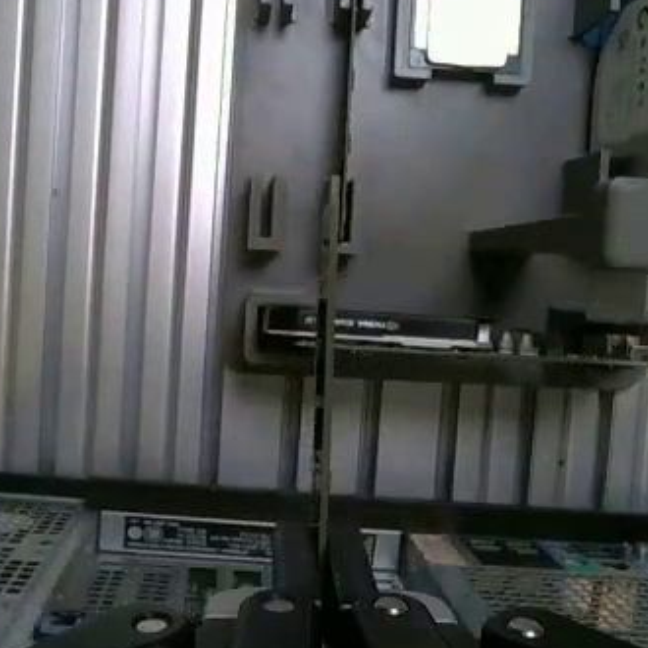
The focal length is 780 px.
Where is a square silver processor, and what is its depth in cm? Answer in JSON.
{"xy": [470, 14], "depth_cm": 35.5}
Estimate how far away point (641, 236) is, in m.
0.237
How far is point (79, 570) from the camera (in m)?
0.321
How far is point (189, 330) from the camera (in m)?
0.379
